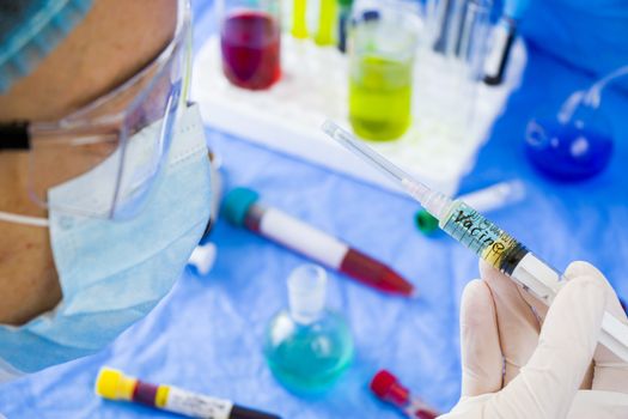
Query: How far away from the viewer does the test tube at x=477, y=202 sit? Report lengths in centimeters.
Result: Around 65.7 centimetres.
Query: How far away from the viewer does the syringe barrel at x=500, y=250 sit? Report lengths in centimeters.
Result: Around 48.6 centimetres.
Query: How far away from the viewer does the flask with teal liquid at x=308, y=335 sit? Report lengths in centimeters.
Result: Around 58.8 centimetres.
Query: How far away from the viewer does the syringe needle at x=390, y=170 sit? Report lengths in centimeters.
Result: Around 48.5 centimetres.
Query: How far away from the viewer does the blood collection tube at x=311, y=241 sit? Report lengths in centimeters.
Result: Around 63.7 centimetres.
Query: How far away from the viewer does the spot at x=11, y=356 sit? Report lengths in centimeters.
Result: Around 49.0 centimetres.
